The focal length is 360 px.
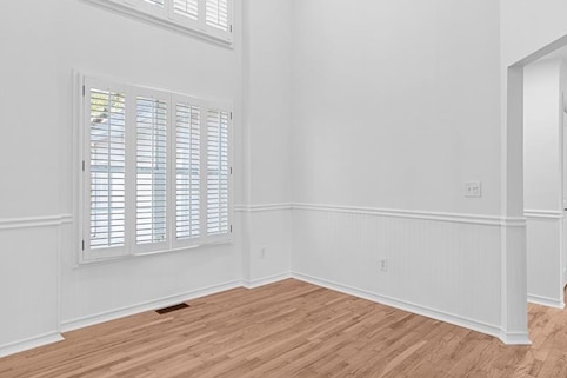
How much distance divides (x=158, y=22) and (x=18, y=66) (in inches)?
51.9

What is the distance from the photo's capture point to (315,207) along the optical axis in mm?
4483

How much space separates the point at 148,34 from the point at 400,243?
3.20 meters

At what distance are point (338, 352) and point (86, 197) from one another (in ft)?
7.90

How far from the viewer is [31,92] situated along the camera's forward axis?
2894 mm

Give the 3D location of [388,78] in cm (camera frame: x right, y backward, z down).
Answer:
(109, -365, -113)

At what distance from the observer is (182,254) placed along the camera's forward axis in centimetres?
391

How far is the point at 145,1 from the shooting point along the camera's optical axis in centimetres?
355

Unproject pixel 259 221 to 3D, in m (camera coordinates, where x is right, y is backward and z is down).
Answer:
(-0.28, -4.45, 0.40)

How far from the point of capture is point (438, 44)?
3.22 metres

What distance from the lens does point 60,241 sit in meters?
3.10

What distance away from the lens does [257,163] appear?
4.42 metres

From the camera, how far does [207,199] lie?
404cm

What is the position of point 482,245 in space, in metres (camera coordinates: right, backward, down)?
(1.67, -2.94, 0.47)

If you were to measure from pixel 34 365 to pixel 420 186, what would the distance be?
3.33 meters

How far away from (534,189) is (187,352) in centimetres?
374

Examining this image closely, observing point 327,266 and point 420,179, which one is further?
point 327,266

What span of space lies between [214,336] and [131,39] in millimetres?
2772

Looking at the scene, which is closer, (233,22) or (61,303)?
(61,303)

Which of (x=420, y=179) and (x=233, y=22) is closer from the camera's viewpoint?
(x=420, y=179)

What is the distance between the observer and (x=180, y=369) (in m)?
2.49
